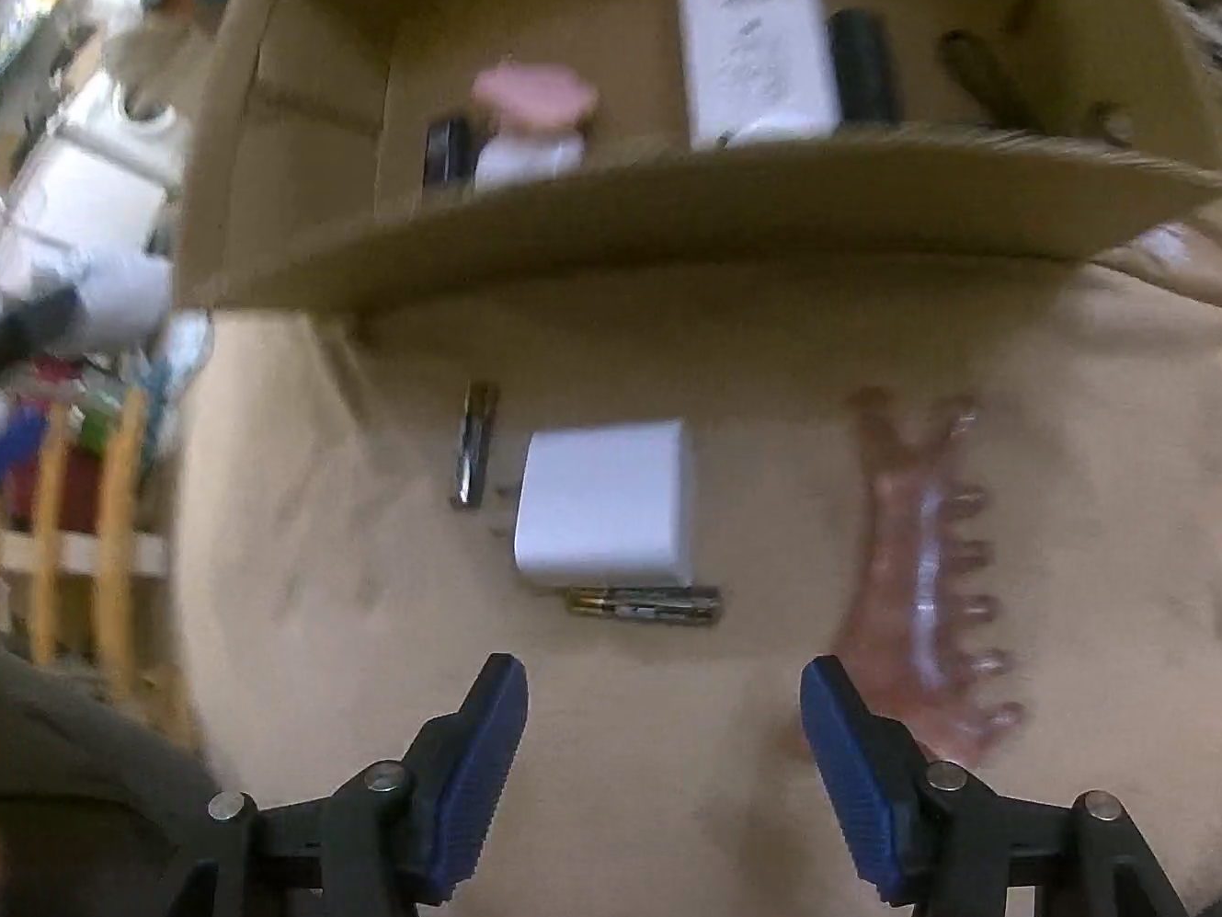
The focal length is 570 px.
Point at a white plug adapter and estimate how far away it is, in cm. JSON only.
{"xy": [609, 502], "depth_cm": 13.8}
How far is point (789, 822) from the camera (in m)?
0.137
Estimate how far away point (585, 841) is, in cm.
15.3
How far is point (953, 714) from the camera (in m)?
0.124
